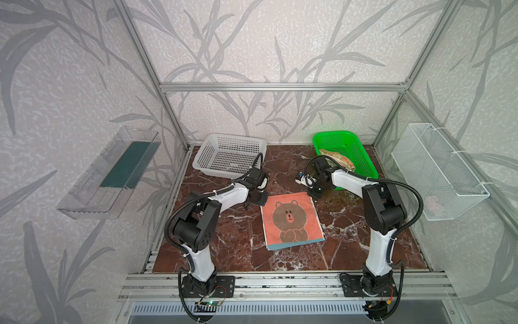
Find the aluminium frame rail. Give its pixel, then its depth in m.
(163, 87), 0.959 m
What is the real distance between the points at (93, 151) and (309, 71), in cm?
89.7
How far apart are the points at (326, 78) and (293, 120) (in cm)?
28.3
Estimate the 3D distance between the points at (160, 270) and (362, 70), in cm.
124.0
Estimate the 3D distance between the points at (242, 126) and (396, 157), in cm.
81.8
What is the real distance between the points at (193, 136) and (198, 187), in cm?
36.0
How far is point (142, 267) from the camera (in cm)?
84.5
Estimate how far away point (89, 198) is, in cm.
62.6
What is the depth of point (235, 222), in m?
0.923
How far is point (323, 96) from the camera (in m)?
1.037
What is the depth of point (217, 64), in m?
0.903
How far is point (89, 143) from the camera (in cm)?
62.3
